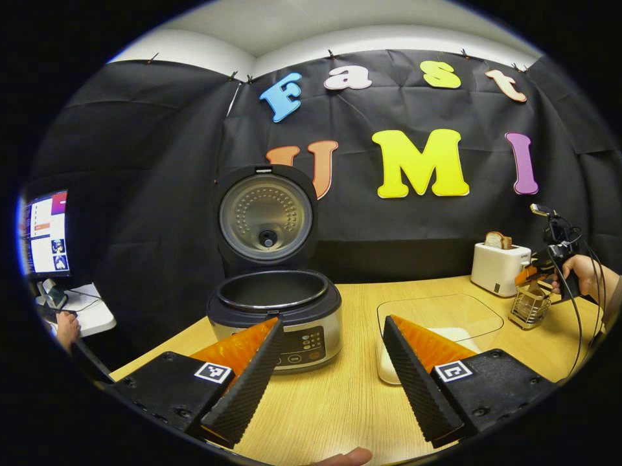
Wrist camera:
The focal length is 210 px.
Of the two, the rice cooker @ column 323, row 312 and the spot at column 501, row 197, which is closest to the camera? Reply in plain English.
That's the rice cooker @ column 323, row 312.
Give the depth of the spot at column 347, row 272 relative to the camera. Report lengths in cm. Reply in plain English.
Roughly 71.4 centimetres from the viewpoint.
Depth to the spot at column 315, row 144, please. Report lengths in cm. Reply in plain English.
The camera is 73.4 centimetres from the spot at column 315, row 144.
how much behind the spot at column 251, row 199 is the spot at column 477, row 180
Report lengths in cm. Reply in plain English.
I'd say 10.4 centimetres.
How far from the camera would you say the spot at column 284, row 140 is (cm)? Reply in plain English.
Around 79.0 centimetres.
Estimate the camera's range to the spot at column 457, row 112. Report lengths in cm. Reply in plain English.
47.3 centimetres.
